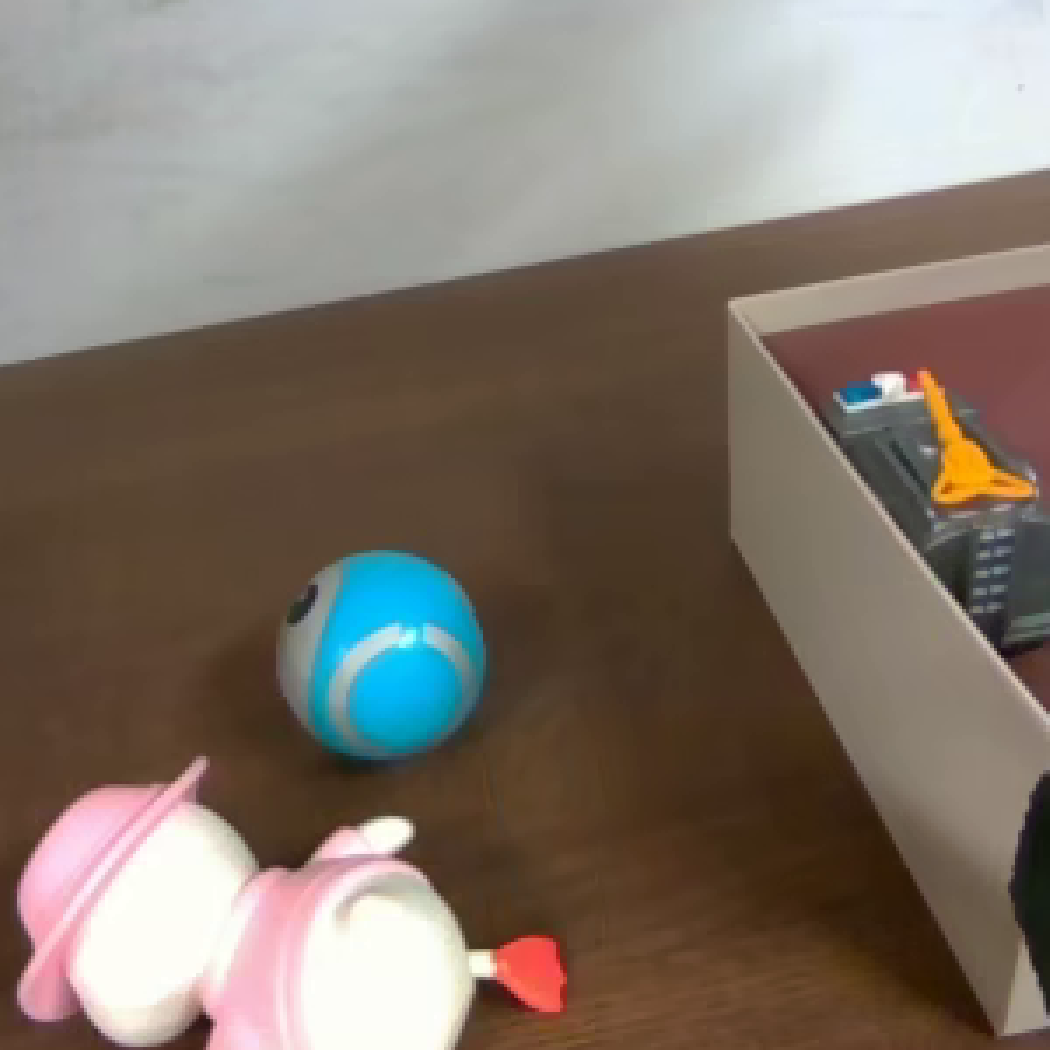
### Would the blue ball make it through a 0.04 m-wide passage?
no

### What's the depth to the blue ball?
0.302 m

